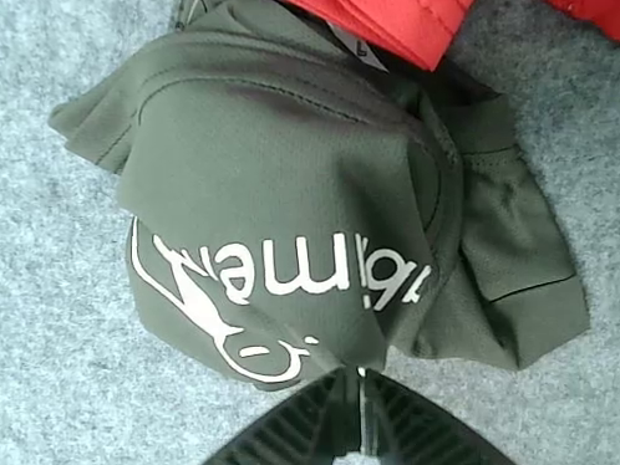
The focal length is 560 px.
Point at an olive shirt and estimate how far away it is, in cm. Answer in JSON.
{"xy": [290, 236], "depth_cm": 12.8}
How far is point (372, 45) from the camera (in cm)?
18.0
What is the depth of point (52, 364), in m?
0.250
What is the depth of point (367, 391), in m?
0.125
